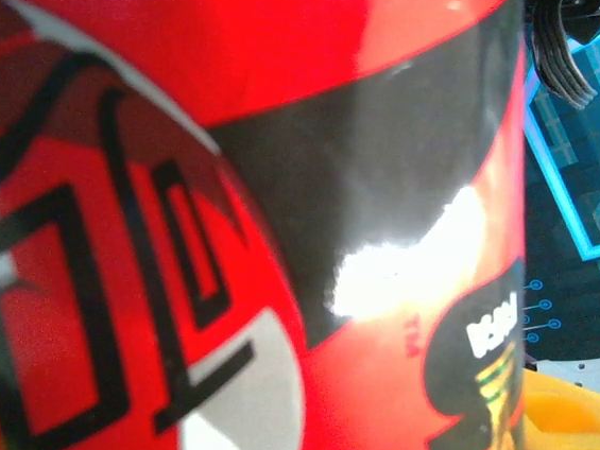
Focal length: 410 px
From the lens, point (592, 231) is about 574 millimetres away.
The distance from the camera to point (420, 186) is 54 millimetres.
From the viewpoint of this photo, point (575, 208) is 576 millimetres away.
